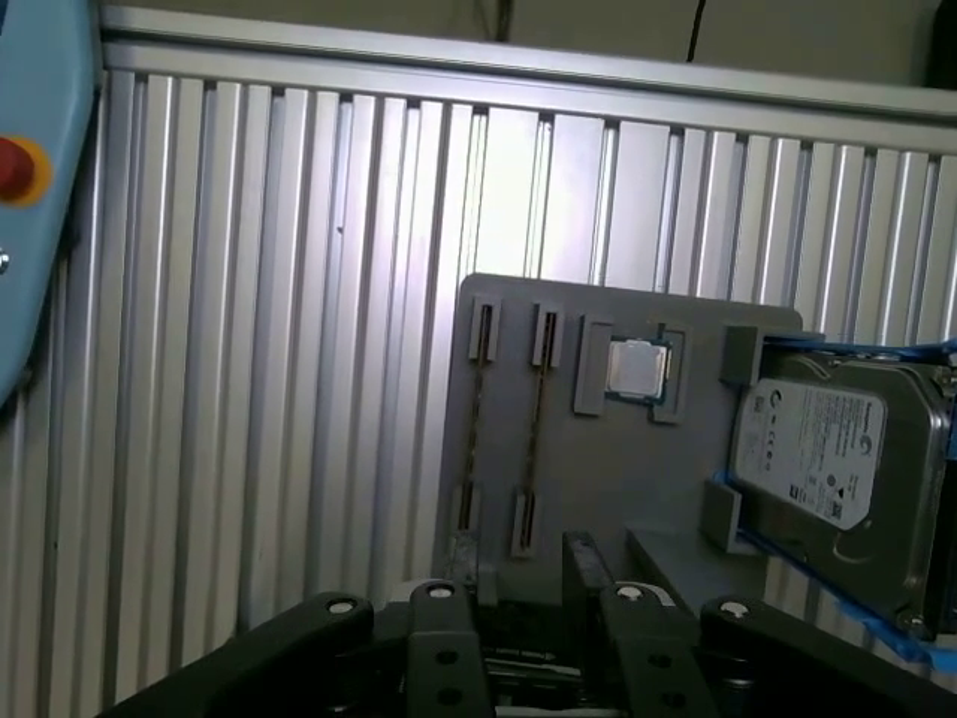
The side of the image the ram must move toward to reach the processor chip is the right.
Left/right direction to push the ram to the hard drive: right.
